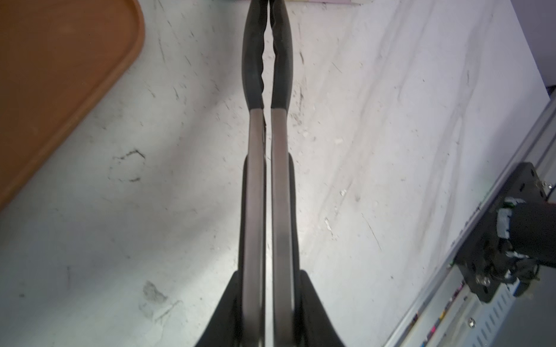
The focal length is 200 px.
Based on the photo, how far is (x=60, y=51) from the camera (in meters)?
0.120

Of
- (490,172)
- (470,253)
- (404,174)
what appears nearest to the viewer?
(404,174)

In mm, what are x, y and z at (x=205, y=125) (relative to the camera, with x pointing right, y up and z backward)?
(-57, 35, -154)

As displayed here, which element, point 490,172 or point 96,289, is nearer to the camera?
point 96,289

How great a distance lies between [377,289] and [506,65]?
36.8 cm

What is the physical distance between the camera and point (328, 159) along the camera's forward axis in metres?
0.193

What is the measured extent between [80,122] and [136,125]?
31 mm

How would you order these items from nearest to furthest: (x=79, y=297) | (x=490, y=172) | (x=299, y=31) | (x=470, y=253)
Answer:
(x=79, y=297) < (x=299, y=31) < (x=470, y=253) < (x=490, y=172)

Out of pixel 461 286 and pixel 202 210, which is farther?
pixel 461 286

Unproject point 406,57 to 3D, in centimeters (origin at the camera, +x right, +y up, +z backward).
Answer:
(14.9, 12.6, -23.6)

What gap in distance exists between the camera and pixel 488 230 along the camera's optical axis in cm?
26.5

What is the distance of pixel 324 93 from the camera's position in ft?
0.636

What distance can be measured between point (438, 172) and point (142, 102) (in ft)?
1.019

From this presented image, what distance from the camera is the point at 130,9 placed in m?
0.133

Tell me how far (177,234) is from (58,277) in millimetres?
70

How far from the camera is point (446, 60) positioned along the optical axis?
0.261 m

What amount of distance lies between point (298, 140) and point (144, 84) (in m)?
0.127

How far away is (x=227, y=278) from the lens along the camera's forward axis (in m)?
0.156

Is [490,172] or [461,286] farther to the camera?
[490,172]

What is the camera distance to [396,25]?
0.762ft

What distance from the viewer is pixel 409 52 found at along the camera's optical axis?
0.238m

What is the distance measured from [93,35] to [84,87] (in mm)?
34

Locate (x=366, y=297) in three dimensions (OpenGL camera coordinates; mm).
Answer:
(86, -113, -203)
